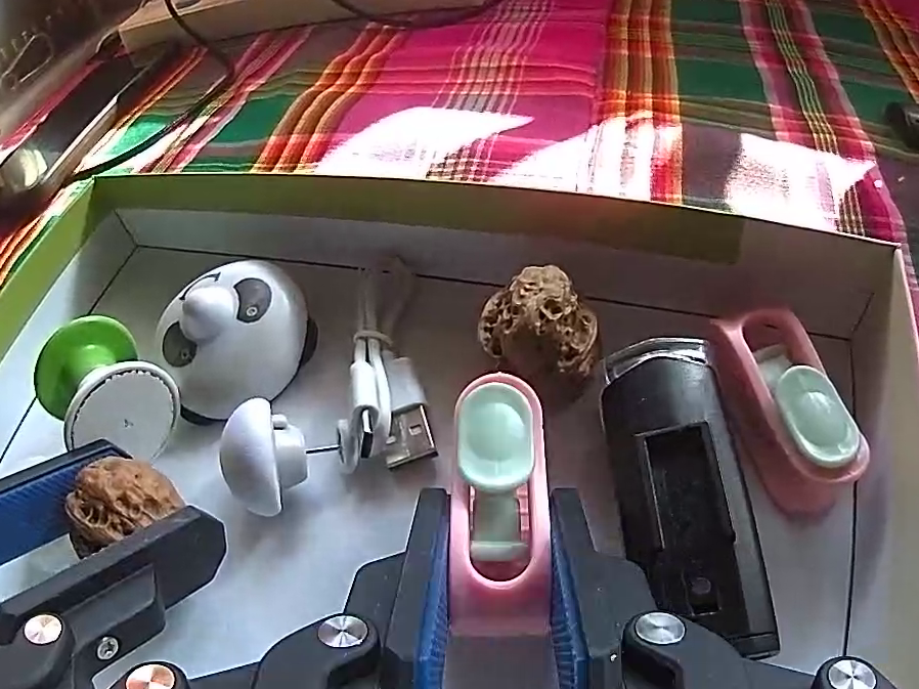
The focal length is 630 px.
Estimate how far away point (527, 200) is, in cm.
14.2
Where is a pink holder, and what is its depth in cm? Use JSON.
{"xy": [804, 488], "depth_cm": 11.2}
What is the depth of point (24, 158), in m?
0.262
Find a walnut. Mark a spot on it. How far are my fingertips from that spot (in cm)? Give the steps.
Where the fingertips would meet: pixel (496, 524), depth ≈ 12.9 cm
Walnut: pixel (537, 327), depth ≈ 12.6 cm
Forward = object depth - fingertip depth = 12.6 - 12.9 = -0.3 cm
Right of the fingertips ≈ 0.8 cm
Down from the fingertips ≈ -4.1 cm
Total distance = √(forward² + right² + down²) = √((-0.3)² + 0.8² + (-4.1)²) = 4.2 cm
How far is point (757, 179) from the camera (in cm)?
18.5
